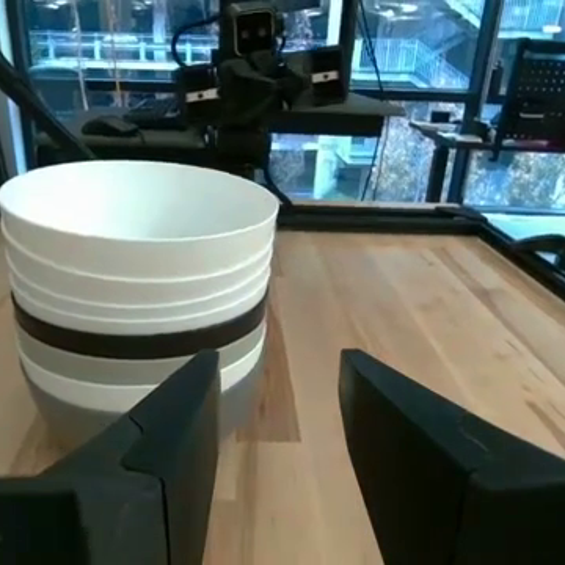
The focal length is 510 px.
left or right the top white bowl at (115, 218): left
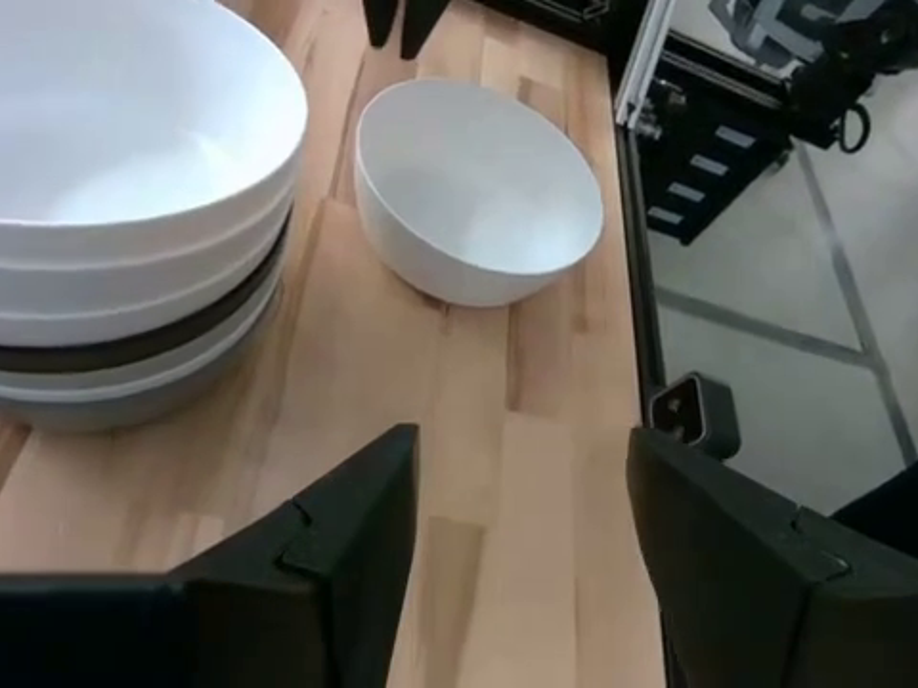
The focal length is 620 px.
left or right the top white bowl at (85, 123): left
